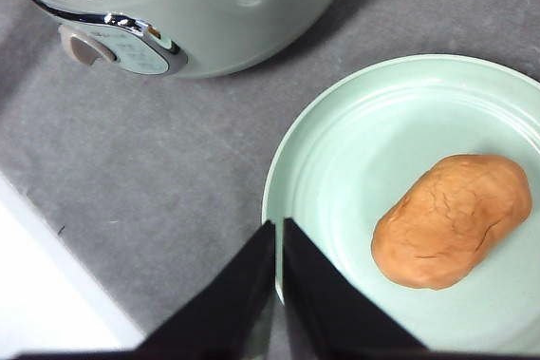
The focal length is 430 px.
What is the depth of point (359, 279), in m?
0.27
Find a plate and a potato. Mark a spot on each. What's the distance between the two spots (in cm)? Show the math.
Plate: pixel (345, 151), depth ≈ 29.6 cm
Potato: pixel (452, 220), depth ≈ 21.4 cm
Gap in the image plane ≈ 5.0 cm
Depth gap = 29.6 - 21.4 = 8.2 cm
Distance = √(gap in the image plane² + depth gap²) = √(5.0² + 8.2²) = 9.6 cm
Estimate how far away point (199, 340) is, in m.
0.07
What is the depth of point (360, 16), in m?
0.33
